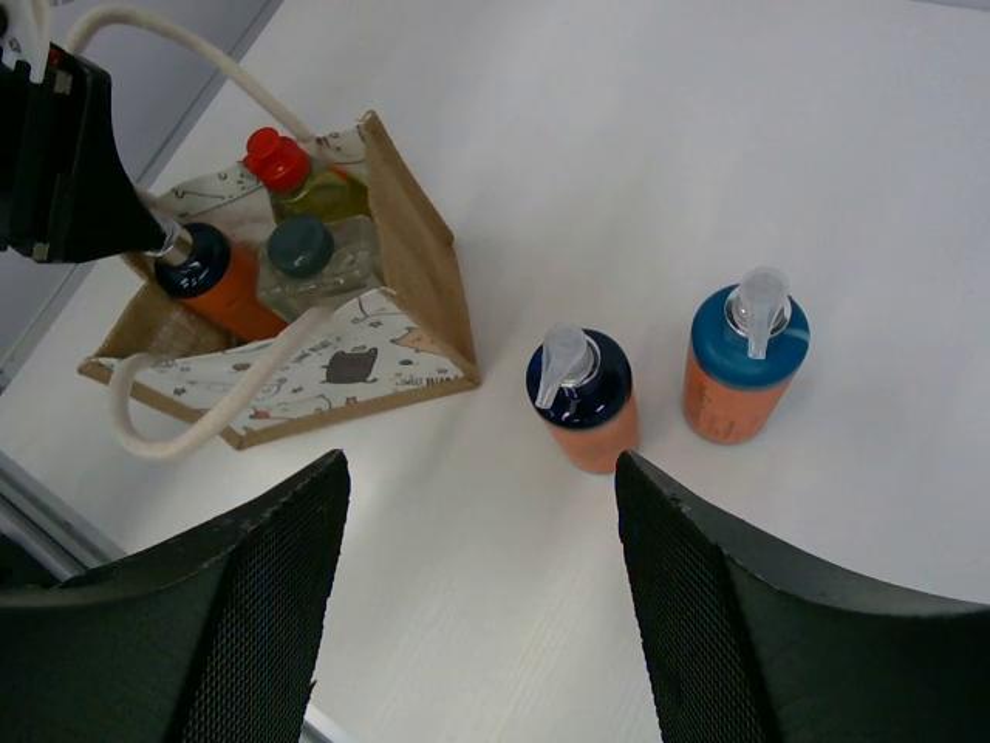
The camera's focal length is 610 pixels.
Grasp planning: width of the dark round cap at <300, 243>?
3.5 centimetres
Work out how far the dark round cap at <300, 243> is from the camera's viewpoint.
33.2 centimetres
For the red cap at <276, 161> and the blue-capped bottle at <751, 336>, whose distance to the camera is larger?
the red cap
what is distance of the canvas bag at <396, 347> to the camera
41.9 centimetres
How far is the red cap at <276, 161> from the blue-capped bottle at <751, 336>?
26.2 centimetres
